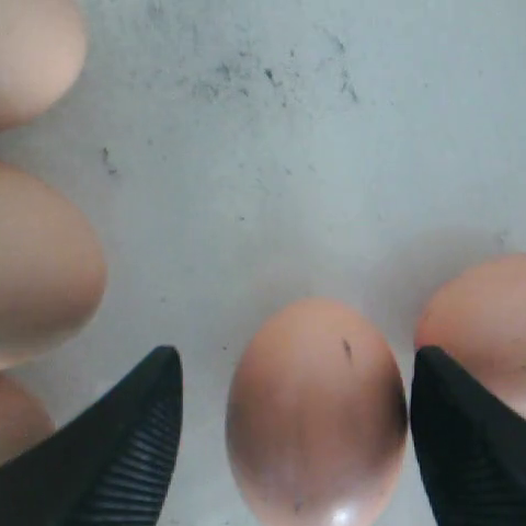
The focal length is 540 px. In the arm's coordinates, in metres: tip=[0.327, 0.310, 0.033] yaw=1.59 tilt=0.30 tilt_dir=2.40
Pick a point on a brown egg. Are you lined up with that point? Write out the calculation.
Brown egg: pixel (316, 430)
Where the gripper would land: (303, 382)
Offset right in the picture ~ -0.001 m
Offset up in the picture ~ -0.003 m
Picture right, in the arm's axes = (cos(yaw), sin(yaw)) = (cos(1.59), sin(1.59)) = (-0.019, 1.000)
Picture up, in the arm's axes = (-sin(yaw), cos(yaw)) = (-1.000, -0.019)
Move = offset right * picture right + offset up * picture up = -0.001 * (-0.019, 1.000) + (-0.003) * (-1.000, -0.019) = (0.003, -0.001) m
New position = tip + move = (0.327, 0.310) + (0.003, -0.001) = (0.330, 0.309) m
Length of the move = sqrt(0.003**2 + (-0.001)**2) = 0.003 m
Lined up (within 0.02 m)? 0.003 < 0.02, so yes
